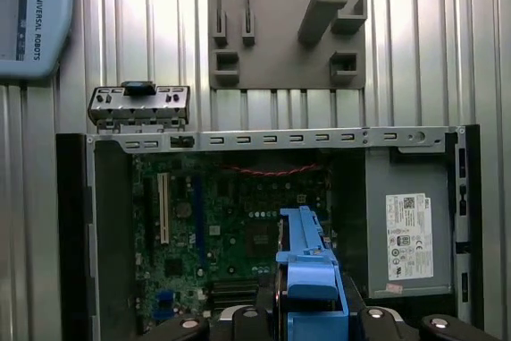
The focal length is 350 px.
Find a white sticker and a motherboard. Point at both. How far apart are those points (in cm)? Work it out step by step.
White sticker: at (409, 230), depth ≈ 32.1 cm
Motherboard: at (207, 214), depth ≈ 44.4 cm
Difference across the image ≈ 21.1 cm
Depth difference = 44.4 - 32.1 = 12.3 cm
Distance = sqrt(difference across the image^2 + depth difference^2) = sqrt(21.1^2 + 12.3^2) = 24.4 cm
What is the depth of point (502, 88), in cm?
49.9
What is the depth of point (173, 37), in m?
0.462
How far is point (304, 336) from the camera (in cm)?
11.4
